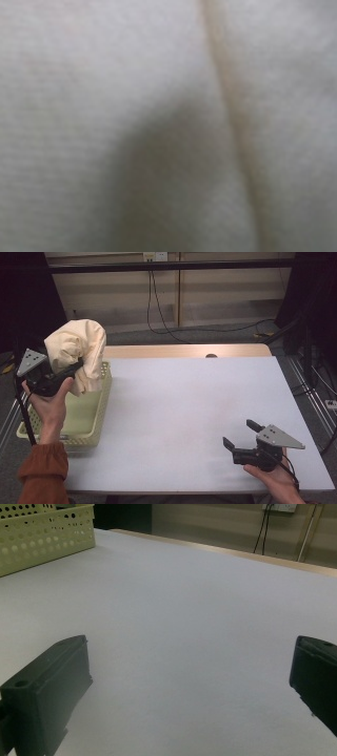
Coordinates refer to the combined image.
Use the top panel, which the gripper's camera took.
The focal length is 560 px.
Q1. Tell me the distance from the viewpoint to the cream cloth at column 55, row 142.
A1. Around 1.9 inches.

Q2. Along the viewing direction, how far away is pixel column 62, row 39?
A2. Approximately 2.0 inches.

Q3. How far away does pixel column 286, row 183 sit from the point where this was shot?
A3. I'd estimate 2.4 inches.

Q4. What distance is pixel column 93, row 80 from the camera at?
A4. Somewhere near 2.0 inches.

